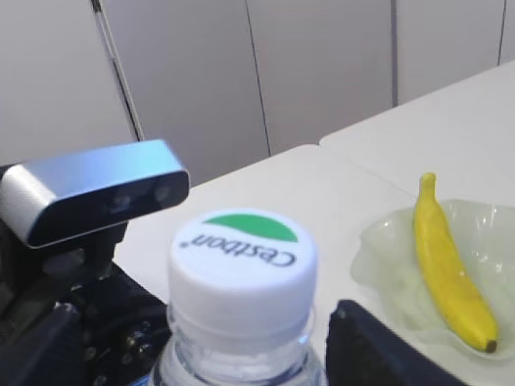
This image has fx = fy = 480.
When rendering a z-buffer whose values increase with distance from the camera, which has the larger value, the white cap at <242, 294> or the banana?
the banana
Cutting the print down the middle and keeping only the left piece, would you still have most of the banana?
no
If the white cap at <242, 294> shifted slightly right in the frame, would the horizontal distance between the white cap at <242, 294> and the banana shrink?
yes
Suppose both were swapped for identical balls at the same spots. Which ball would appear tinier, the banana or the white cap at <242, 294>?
the banana
